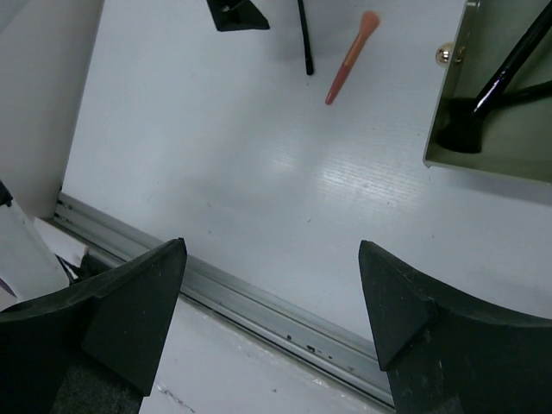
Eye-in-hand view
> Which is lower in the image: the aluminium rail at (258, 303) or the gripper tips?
The aluminium rail at (258, 303)
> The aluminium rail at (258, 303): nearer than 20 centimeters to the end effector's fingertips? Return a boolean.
False
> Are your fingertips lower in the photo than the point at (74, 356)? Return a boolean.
False
